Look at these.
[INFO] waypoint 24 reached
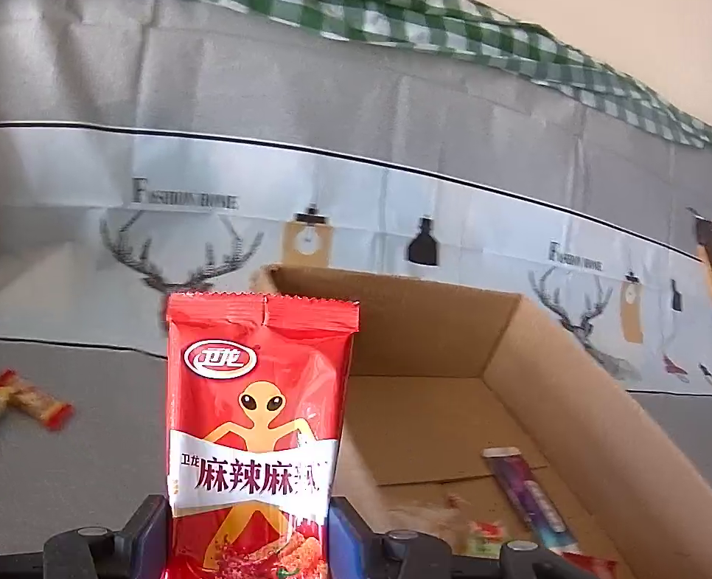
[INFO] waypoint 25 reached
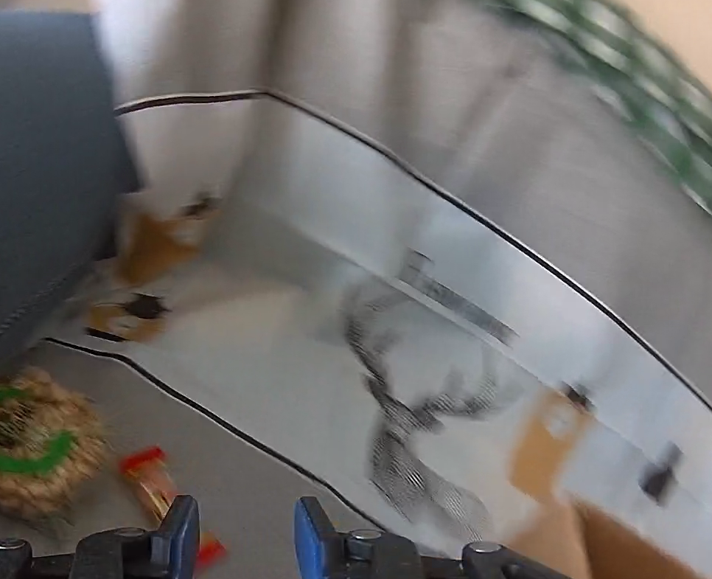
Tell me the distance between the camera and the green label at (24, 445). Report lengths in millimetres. Approximately 212 mm
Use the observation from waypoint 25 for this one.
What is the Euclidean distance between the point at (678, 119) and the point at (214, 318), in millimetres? Approximately 464 mm
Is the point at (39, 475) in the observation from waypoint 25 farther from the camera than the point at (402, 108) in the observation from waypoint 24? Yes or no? No
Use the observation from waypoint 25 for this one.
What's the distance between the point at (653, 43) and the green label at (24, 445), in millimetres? Approximately 609 mm
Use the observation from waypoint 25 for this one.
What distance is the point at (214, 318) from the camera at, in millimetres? Approximately 400 mm
